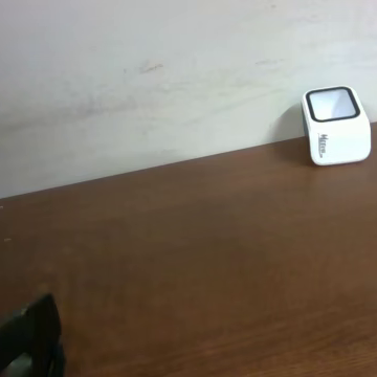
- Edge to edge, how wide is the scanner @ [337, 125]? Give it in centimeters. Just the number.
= 9.4
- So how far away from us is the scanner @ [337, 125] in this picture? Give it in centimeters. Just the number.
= 50.6
